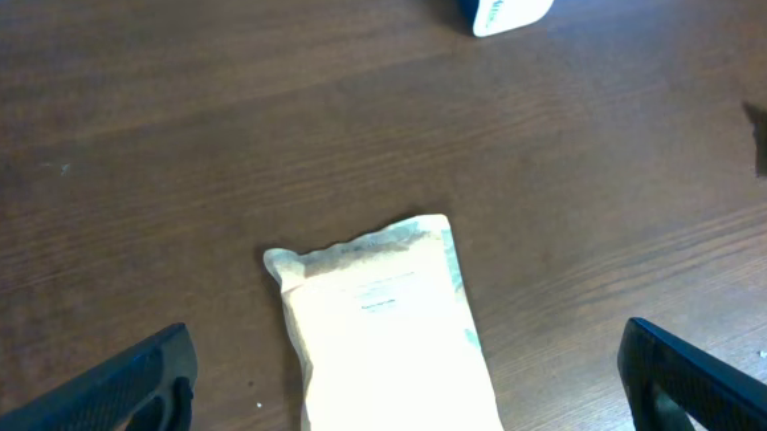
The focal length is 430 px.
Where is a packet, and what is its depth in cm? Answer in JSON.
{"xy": [378, 313], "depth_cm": 32.6}
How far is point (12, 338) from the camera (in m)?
0.30
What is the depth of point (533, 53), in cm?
43.8
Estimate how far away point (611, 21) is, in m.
0.47
